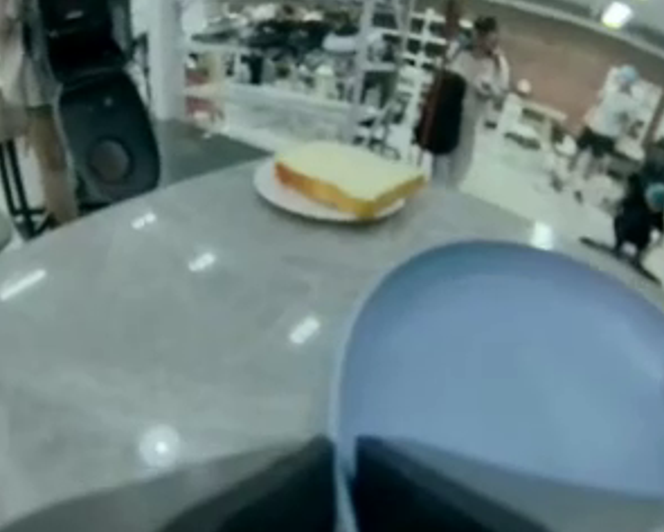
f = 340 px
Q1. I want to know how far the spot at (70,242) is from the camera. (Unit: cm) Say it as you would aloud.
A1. Twenty-three centimetres.

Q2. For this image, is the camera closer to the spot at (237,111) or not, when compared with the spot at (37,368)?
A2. No.

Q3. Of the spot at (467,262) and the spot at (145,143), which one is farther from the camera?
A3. The spot at (145,143).

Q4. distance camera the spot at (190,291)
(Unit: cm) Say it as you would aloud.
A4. Twenty-one centimetres.

